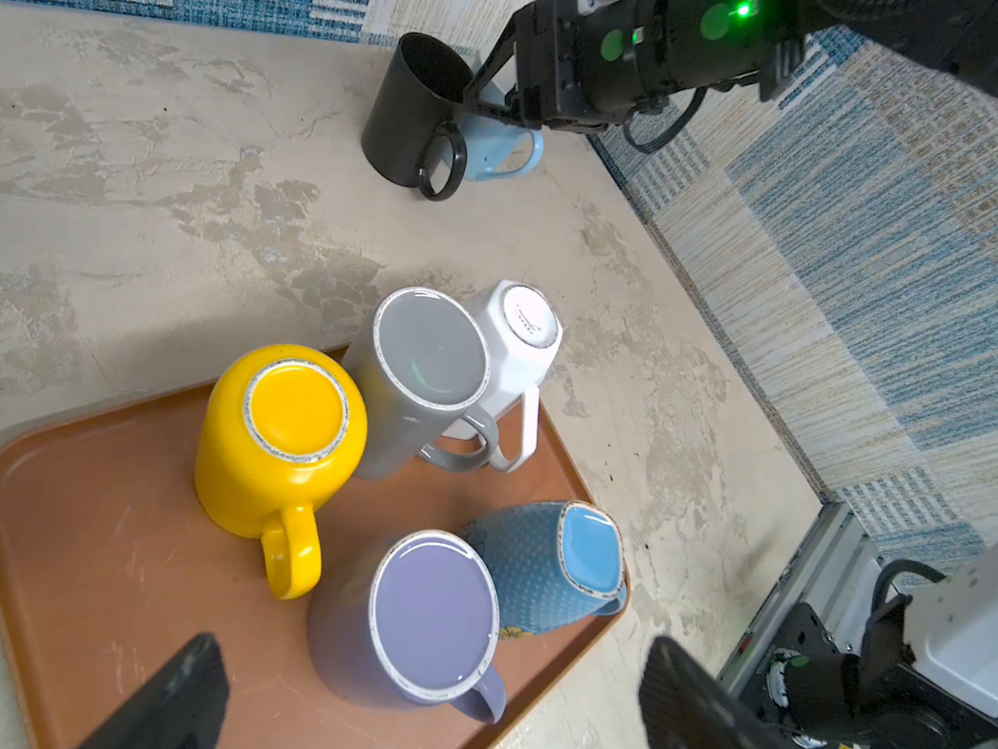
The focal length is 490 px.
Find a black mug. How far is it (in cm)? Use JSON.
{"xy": [410, 98], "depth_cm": 42.9}
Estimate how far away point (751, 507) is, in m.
0.55
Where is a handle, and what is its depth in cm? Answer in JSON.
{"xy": [288, 539], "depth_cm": 23.9}
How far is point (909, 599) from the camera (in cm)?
36.6
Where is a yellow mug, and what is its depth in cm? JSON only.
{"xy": [288, 423], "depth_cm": 23.9}
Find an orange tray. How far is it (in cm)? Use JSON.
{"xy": [117, 573], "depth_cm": 26.5}
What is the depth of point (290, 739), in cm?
27.0
